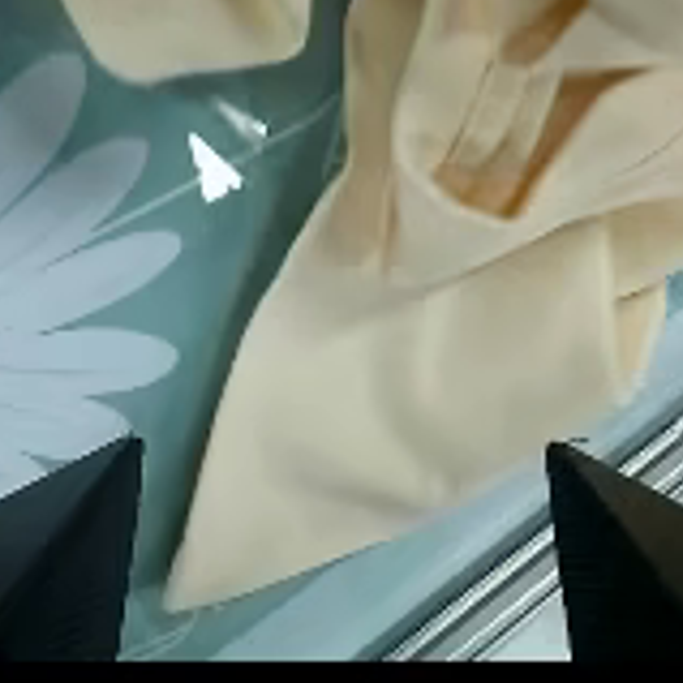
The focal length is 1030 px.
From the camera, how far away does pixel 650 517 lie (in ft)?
0.313

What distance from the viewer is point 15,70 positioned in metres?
0.156

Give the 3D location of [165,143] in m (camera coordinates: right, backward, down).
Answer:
(-0.031, -0.179, -0.034)

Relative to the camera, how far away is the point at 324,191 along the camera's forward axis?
8.19 inches

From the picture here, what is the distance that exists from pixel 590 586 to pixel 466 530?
0.694 feet

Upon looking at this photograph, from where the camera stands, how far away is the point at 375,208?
0.656 ft

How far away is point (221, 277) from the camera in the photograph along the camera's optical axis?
7.98 inches

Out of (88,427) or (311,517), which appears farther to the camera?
(311,517)

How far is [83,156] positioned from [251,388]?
0.068 metres

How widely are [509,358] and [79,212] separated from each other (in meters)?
0.120

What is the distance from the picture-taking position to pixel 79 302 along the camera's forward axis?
185 mm

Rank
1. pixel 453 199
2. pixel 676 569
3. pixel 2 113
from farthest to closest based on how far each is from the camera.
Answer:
pixel 453 199 > pixel 2 113 > pixel 676 569

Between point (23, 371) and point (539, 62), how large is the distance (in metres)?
0.107

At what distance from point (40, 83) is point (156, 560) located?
115 millimetres

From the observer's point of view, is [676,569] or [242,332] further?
[242,332]

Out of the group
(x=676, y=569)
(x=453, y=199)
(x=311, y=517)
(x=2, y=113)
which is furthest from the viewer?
(x=311, y=517)

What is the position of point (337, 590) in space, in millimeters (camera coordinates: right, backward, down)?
(-1, -285, 68)

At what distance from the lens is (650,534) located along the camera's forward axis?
0.091 metres

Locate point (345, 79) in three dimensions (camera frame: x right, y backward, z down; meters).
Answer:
(0.001, -0.192, -0.049)

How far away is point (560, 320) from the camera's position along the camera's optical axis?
252 mm

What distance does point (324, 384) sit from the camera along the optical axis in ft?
0.761

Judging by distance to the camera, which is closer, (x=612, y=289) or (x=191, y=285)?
(x=191, y=285)

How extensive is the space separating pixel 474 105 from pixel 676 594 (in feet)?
0.409
